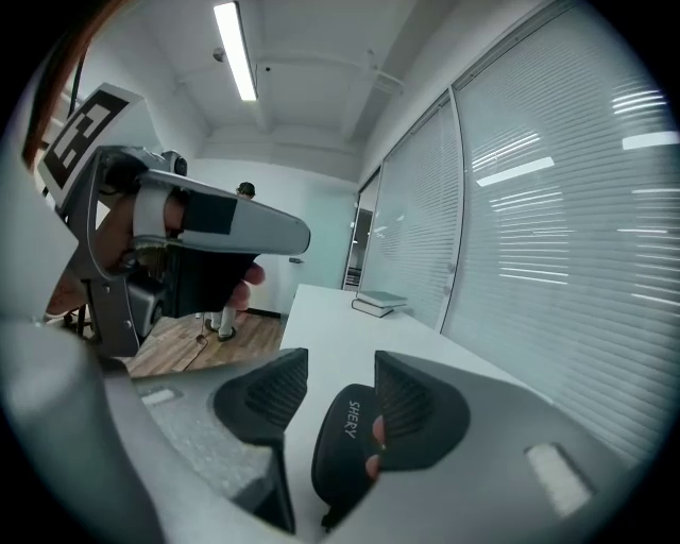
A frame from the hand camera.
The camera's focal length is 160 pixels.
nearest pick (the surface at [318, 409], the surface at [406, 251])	The surface at [318, 409].
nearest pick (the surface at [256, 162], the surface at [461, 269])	The surface at [461, 269].
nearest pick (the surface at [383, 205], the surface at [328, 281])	The surface at [383, 205].
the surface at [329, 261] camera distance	2.64m.
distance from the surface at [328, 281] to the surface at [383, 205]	1.55m.
